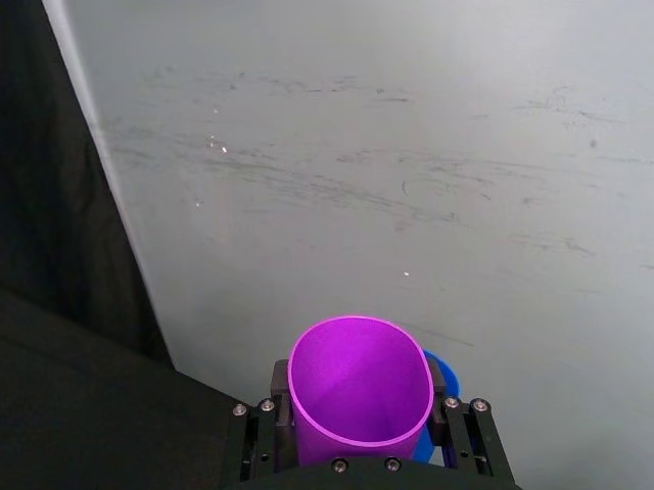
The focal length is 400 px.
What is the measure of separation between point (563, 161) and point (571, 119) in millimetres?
42

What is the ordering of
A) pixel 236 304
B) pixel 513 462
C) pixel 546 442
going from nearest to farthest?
pixel 546 442 < pixel 513 462 < pixel 236 304

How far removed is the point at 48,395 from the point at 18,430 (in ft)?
0.142

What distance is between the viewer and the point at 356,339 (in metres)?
0.167

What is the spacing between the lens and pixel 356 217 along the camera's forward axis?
22.58 inches

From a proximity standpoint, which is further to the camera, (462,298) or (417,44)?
(462,298)

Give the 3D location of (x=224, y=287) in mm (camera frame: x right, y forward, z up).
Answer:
(-203, 802, -83)

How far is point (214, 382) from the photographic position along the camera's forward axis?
1.000 m

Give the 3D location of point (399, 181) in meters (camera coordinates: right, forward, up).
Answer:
(0.093, 0.517, 0.083)

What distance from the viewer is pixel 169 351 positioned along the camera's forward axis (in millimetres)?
1044

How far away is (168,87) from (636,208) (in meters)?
0.659

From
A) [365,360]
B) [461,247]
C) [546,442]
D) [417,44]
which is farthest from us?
[546,442]

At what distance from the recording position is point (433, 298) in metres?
0.566

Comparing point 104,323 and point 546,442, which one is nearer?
point 546,442

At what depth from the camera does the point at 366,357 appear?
0.169 m

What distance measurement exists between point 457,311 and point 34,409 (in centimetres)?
51.4

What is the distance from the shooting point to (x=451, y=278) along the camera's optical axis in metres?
0.538

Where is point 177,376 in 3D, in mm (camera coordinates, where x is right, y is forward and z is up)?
(-171, 460, -150)

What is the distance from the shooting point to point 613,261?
1.411ft

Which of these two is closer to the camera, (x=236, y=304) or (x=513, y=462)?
(x=513, y=462)

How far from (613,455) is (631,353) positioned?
0.171 m

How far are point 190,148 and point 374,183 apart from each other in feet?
1.113

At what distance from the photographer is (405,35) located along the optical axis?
17.32 inches
